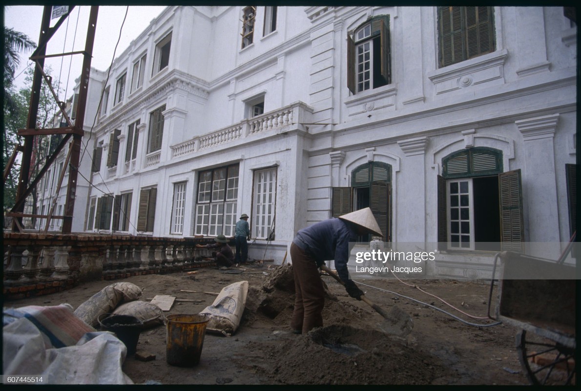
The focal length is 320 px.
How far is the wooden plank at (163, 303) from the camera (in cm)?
494.1
